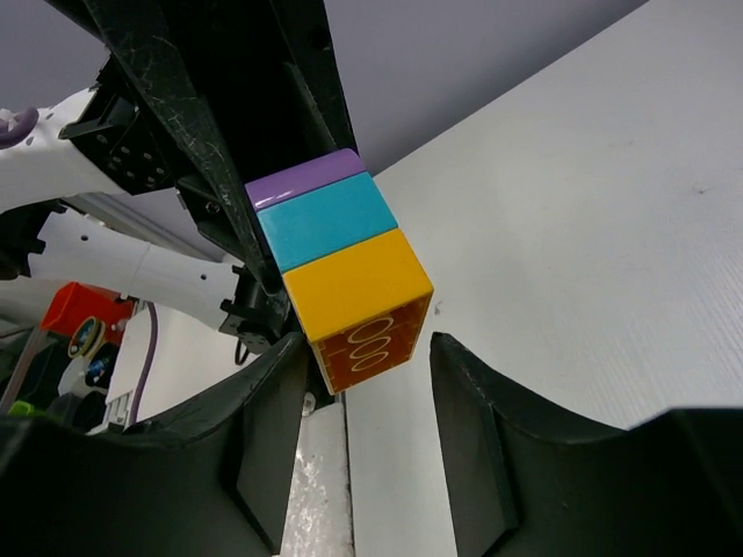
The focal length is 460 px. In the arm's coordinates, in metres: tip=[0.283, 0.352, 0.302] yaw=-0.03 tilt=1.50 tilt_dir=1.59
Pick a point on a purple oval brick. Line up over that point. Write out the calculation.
Purple oval brick: at (287, 185)
Where the gripper would land: (593, 493)
Error right in the image: about 0.009 m, ignoring height (the point only appears left of the landing spot because of the viewpoint)
Error up in the image: about 0.021 m
Image right, in the arm's axes = (cos(yaw), sin(yaw)) = (cos(-0.03), sin(-0.03)) = (1.000, -0.030)
Image up, in the arm's axes = (-sin(yaw), cos(yaw)) = (0.030, 1.000)
Move = error right * image right + error up * image up = 0.009 * (1.000, -0.030) + 0.021 * (0.030, 1.000) = (0.010, 0.021) m
Target = tip + move = (0.283, 0.352) + (0.010, 0.021) = (0.293, 0.373) m
Length of the move = sqrt(0.010^2 + 0.021^2) = 0.023 m
Lined up before moving (within 0.02 m)? 0.023 >= 0.02, so no
